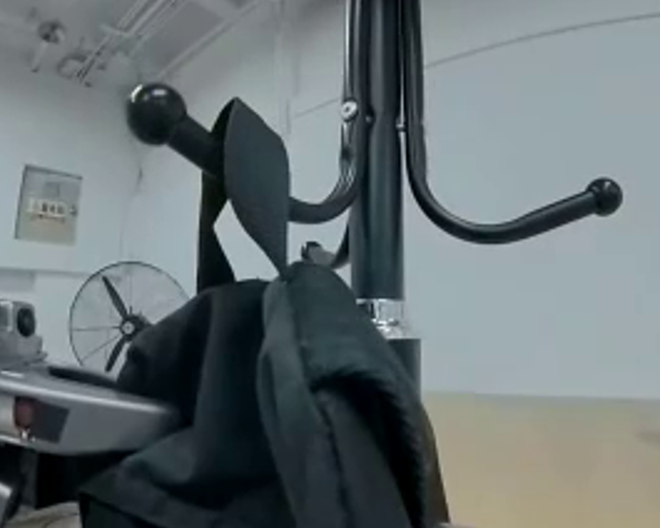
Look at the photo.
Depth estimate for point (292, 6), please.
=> ~2.23 meters
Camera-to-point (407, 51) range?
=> ~0.24 meters
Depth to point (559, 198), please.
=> ~1.14 meters
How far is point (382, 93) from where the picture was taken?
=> ~0.23 meters
